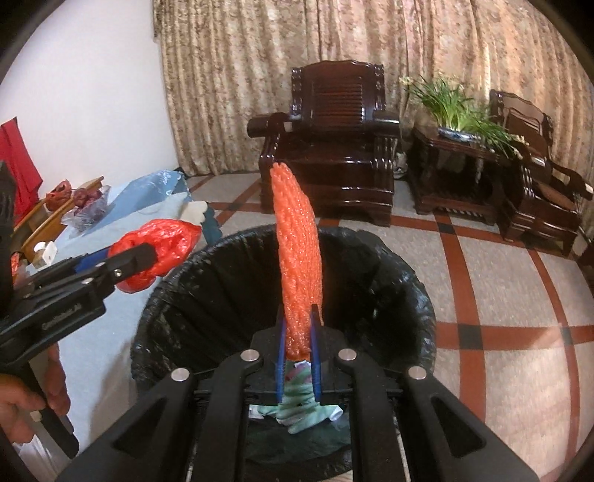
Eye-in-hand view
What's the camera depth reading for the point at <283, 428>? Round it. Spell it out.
Twenty-eight centimetres.
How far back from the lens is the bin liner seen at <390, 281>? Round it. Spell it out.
Twenty-five centimetres.
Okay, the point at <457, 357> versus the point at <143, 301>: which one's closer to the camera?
The point at <143, 301>.
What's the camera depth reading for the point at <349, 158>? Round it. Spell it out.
One hundred thirteen centimetres.
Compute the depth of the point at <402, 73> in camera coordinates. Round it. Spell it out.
One hundred eighteen centimetres.
